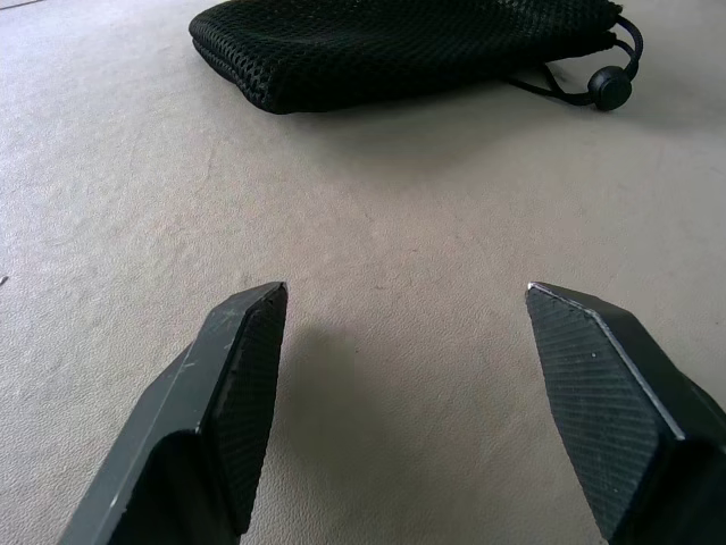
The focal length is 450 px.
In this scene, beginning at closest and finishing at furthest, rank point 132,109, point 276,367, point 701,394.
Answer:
point 701,394 < point 276,367 < point 132,109

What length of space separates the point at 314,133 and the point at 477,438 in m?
0.12

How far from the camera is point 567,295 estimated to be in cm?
8.6

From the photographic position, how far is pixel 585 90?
199 mm

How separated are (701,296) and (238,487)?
135 mm

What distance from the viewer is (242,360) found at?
6.8 centimetres

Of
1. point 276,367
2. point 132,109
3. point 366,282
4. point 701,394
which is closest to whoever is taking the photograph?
point 701,394

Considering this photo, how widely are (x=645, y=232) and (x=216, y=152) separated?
0.474 feet

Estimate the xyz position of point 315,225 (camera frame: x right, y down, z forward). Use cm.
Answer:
(-1.4, -1.4, 13.4)

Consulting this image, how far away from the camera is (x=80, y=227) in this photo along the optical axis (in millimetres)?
126

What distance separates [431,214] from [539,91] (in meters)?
0.10

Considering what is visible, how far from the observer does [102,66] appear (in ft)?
0.60

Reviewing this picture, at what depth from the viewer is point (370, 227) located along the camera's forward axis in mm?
135

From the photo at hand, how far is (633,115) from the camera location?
0.622ft

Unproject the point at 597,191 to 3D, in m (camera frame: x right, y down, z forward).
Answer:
(0.082, -0.028, 0.156)

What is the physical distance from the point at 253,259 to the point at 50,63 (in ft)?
0.47

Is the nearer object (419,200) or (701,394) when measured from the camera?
(701,394)

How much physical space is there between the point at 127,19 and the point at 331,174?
147mm

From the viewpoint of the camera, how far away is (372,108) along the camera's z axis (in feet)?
0.58

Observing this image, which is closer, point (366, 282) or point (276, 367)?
point (276, 367)

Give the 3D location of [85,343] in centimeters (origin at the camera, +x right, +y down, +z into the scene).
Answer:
(-6.4, 1.6, 10.3)

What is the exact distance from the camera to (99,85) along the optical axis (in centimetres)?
17.5

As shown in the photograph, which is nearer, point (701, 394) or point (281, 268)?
point (701, 394)
